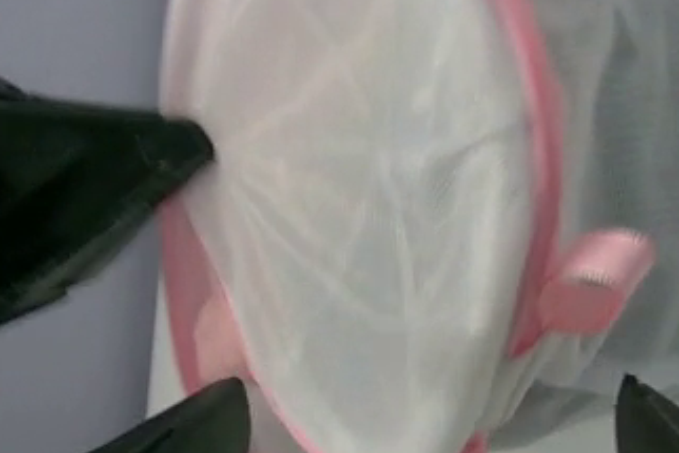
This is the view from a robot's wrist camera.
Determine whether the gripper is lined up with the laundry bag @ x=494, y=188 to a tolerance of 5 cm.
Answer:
Yes
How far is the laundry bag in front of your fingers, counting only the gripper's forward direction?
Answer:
Measured along the approach axis, the fingertips are short of the laundry bag by 3.5 cm.
